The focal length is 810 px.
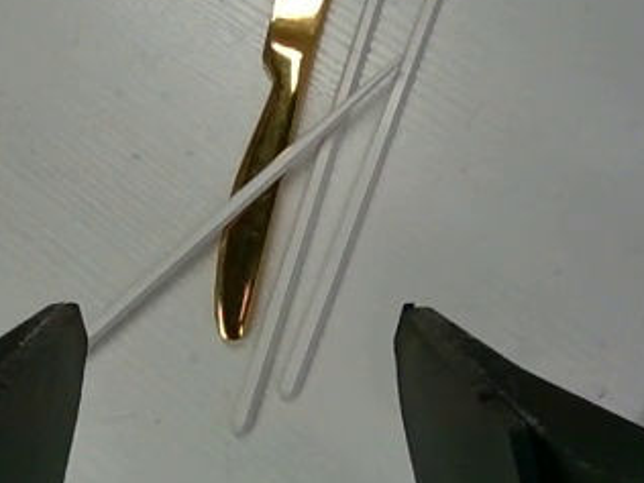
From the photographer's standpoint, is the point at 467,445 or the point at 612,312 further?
the point at 612,312

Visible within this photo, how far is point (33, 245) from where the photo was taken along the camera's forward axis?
0.942 ft

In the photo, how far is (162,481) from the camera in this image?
27.9cm

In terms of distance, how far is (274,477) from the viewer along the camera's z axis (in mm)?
279

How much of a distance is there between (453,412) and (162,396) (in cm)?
19.1

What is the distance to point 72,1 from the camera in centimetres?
29.6

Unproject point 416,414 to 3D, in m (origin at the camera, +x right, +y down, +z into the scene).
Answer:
(0.015, 0.028, 0.133)

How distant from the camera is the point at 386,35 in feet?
0.965

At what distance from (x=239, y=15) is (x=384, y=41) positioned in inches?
2.14

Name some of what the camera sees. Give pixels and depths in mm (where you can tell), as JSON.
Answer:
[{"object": "gold knife", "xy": [294, 62], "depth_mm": 291}, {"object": "thin white stick", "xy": [243, 204], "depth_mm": 284}, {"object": "clear plastic utensil", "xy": [388, 115]}]

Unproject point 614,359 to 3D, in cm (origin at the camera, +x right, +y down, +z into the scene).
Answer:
(9.7, 3.9, 28.2)

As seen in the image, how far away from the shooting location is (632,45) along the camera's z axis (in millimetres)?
293

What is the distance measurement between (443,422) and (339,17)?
8.27 inches

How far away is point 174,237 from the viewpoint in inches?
11.31

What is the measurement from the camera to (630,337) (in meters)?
0.283

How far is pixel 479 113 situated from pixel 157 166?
0.117 m

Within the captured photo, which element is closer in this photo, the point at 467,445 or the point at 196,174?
the point at 467,445
